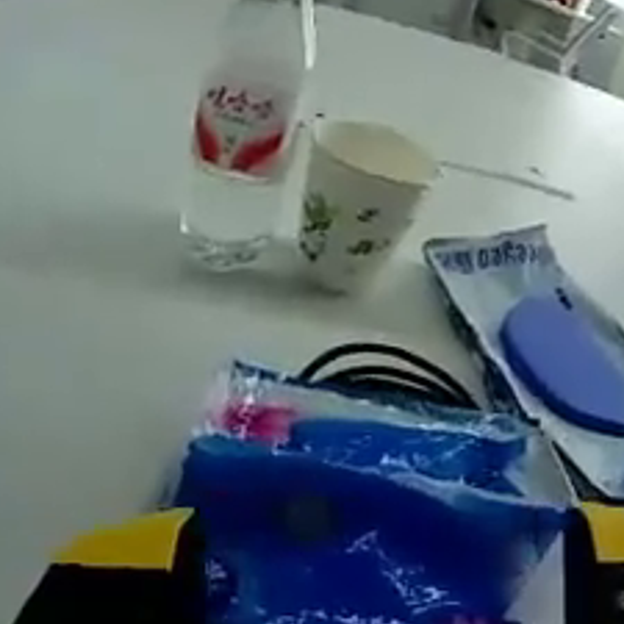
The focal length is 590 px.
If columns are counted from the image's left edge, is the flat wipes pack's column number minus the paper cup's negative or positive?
positive

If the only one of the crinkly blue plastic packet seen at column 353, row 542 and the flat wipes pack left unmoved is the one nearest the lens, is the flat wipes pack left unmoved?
no

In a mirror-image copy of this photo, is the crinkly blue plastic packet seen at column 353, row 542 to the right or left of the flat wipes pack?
right

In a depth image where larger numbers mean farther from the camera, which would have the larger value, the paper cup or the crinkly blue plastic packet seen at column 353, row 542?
the paper cup

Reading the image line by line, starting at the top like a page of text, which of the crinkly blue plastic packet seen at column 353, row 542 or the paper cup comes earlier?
the paper cup

